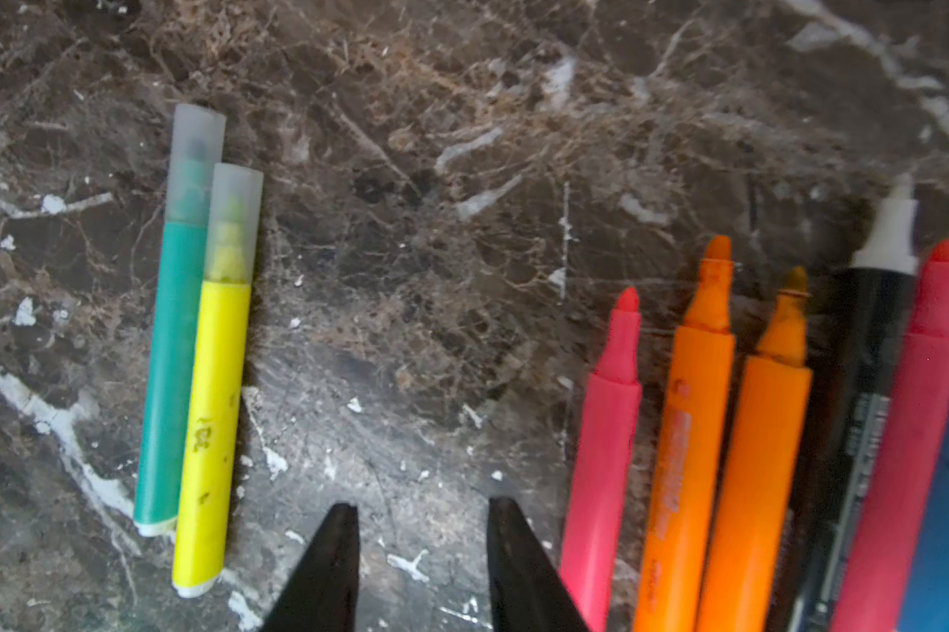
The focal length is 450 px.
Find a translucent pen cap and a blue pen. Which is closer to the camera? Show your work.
Translucent pen cap: at (235, 182), depth ≈ 14.3 cm
Blue pen: at (944, 596), depth ≈ 12.1 cm
Comparison: 12.1 < 14.3
Answer: blue pen
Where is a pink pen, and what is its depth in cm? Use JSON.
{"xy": [612, 402], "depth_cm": 13.1}
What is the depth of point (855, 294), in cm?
12.7
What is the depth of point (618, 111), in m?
0.140
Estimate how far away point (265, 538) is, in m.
0.156
